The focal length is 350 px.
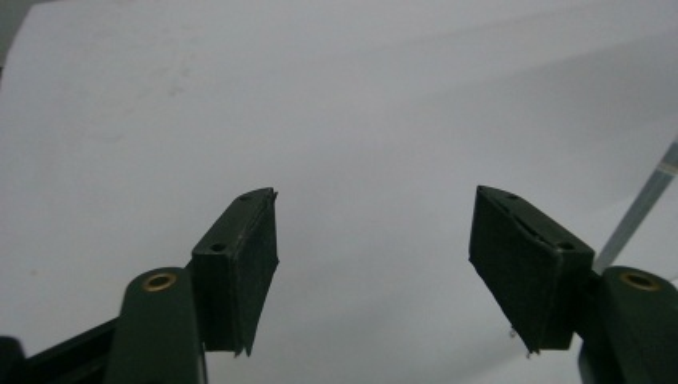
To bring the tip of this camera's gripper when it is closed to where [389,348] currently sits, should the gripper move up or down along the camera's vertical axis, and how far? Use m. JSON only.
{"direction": "down", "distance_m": 0.060}

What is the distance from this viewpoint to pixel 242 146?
0.221 meters

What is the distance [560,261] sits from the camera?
0.067 meters

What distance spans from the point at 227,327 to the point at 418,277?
0.384 feet

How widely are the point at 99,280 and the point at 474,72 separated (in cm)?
27.8

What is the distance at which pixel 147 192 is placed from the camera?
199mm

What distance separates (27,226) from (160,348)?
0.196 meters

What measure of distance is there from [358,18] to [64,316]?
1.000 ft

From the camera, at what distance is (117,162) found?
21.3 centimetres

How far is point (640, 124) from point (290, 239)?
0.246m

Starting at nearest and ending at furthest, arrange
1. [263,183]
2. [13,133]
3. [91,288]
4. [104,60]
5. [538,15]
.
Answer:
[91,288] < [263,183] < [13,133] < [104,60] < [538,15]

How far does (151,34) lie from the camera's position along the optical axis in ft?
0.988

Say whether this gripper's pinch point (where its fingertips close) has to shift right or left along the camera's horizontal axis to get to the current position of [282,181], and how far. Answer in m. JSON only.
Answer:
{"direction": "left", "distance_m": 0.043}

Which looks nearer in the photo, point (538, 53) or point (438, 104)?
point (438, 104)

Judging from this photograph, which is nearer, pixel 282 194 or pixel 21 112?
pixel 282 194

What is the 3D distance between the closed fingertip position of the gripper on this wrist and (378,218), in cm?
7.6

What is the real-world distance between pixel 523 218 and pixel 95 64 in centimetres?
32.5

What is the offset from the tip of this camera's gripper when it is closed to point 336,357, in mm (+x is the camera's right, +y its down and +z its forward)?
(-11, 63, 33)

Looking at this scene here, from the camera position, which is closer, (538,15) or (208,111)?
(208,111)

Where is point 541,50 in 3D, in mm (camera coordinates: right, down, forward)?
(168, -118, 287)

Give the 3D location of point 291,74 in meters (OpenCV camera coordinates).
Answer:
(-0.037, -0.091, 0.267)

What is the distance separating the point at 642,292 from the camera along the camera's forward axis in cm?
6.1

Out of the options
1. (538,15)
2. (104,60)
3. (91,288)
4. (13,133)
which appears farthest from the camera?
(538,15)

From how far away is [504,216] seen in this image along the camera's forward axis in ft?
0.278

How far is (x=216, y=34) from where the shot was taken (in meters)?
0.301

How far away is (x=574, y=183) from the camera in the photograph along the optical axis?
0.666ft

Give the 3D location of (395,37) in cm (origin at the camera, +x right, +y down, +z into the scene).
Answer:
(4.9, -13.3, 29.8)
